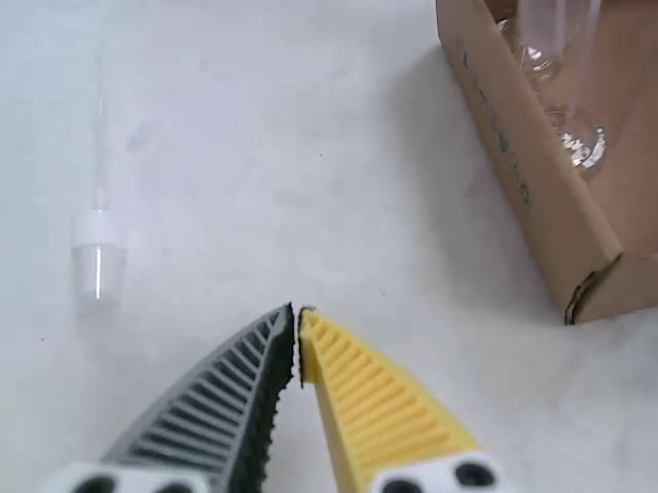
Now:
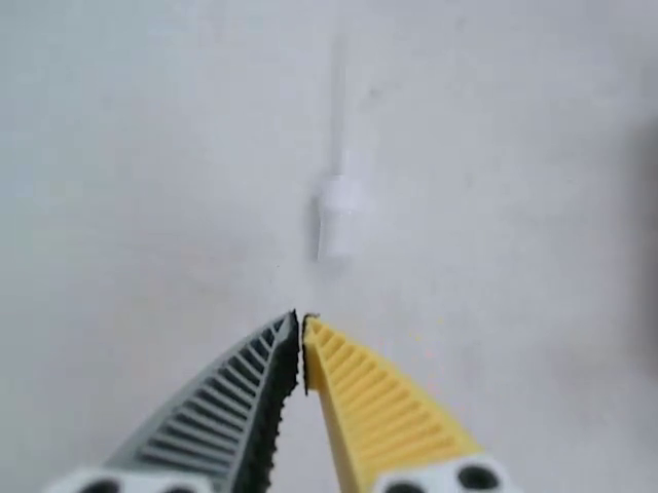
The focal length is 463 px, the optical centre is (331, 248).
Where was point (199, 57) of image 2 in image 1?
out of view
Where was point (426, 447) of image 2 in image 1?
on the gripper
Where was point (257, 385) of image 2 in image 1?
on the gripper
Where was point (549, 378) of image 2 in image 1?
hidden
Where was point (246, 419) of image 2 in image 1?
on the gripper
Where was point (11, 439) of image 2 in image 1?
out of view
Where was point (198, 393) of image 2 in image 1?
on the gripper
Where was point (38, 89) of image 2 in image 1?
out of view
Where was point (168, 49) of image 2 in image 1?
out of view
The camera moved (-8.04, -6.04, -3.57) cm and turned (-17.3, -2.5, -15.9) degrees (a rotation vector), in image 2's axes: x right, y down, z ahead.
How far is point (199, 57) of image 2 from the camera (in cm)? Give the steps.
Same point in image 1: out of view, so can't triangulate
Depth ≈ 30.4 cm
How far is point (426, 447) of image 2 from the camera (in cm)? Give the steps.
Same point in image 1: it moves with the camera, so can't triangulate
Depth ≈ 8.5 cm
